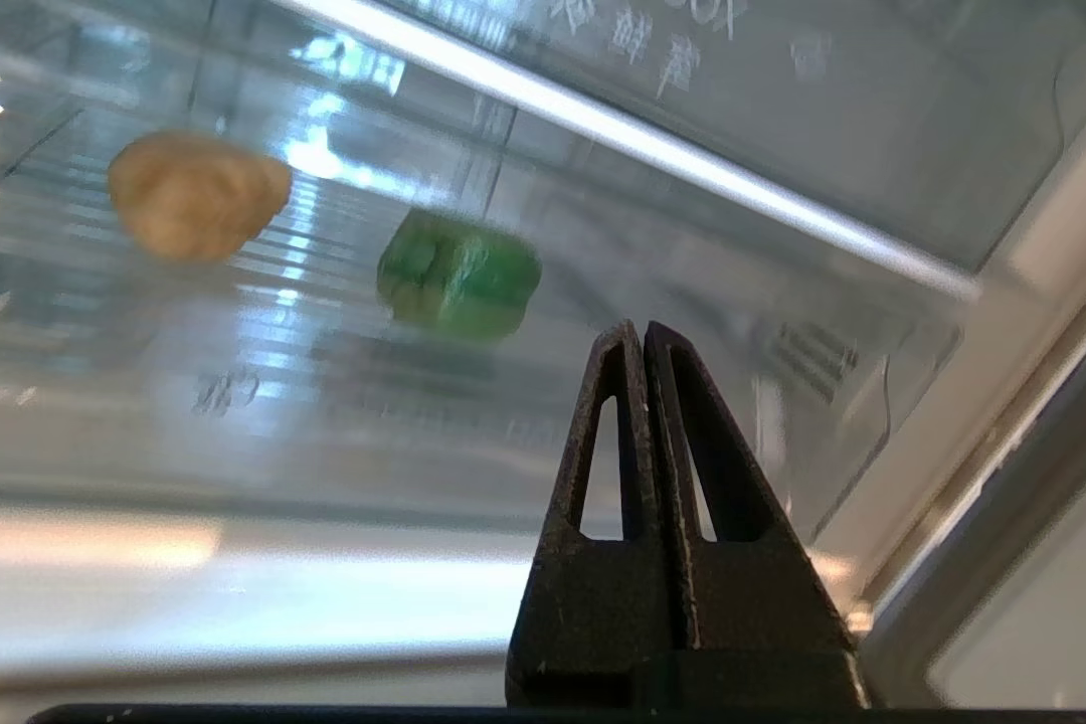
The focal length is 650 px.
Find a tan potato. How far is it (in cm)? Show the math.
Position in the image: (197, 189)
Opposite edges: (181, 261), (209, 137)
Size in the image = √((209 - 181)² + (261 - 137)²) = 127 px
Real size ≈ 3.4 cm
Depth = focal length · real size / size in the image = 650 · 3.4 / 127 = 17.4 cm
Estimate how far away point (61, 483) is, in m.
0.192
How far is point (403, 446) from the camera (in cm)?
23.3
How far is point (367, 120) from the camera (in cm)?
17.8
